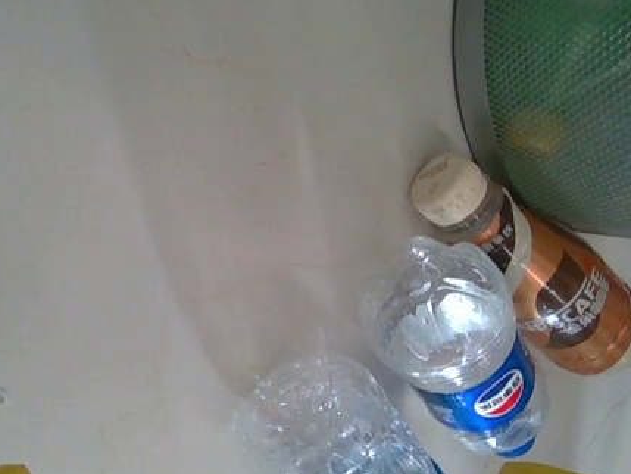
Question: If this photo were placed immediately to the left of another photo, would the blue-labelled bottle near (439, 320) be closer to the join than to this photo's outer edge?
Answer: yes

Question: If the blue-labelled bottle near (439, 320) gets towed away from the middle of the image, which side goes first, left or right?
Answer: right

